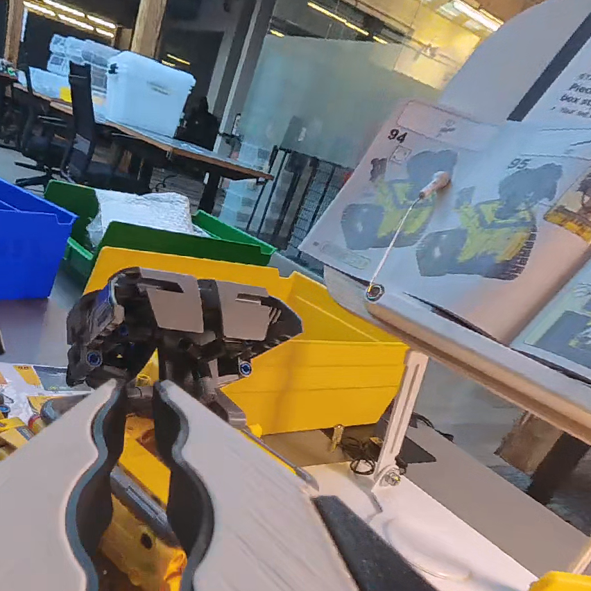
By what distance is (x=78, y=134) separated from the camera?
376.5cm

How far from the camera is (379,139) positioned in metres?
0.481

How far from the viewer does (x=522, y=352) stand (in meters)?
0.344

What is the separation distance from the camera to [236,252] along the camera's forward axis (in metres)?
0.834

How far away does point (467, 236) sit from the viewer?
396 mm

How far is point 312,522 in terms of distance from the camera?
88 millimetres

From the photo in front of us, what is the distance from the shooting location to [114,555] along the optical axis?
0.530 feet

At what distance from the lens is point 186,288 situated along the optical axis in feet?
0.706
